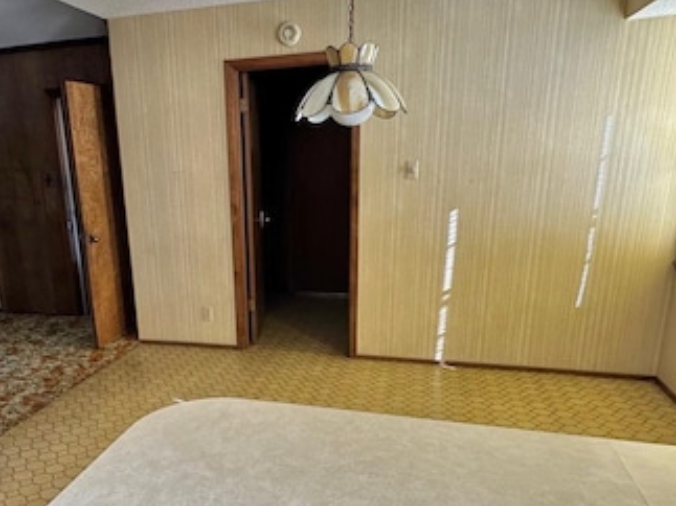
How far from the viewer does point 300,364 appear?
3889 millimetres

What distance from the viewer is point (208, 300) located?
13.5ft

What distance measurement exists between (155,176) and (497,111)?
2297 millimetres

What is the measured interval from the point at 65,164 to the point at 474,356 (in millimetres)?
3713

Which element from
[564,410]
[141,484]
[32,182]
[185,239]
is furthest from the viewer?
[32,182]

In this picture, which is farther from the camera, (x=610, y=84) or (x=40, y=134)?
(x=40, y=134)

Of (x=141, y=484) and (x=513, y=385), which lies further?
(x=513, y=385)

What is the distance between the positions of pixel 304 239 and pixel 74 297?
2373 millimetres

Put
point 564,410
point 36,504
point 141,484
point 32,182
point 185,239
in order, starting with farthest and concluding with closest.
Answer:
point 32,182 → point 185,239 → point 564,410 → point 36,504 → point 141,484

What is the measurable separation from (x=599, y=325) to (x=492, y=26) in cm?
191

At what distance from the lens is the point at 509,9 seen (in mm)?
3482

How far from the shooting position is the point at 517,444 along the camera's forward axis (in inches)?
45.8

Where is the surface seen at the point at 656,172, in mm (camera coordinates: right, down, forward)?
(1752, -427, 3510)

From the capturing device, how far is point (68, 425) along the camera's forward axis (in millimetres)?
2859

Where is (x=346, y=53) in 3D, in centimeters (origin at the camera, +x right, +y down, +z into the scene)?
(1, -66, 199)

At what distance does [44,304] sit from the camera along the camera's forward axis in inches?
197

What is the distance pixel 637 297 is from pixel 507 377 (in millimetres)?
879

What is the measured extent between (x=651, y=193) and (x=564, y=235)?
0.49 metres

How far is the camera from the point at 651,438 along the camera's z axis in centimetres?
300

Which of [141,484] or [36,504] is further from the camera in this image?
[36,504]

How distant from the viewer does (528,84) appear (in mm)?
3537

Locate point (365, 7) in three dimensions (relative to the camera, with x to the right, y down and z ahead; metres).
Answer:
(0.13, -1.45, 3.58)

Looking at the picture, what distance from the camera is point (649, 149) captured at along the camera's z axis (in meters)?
3.49
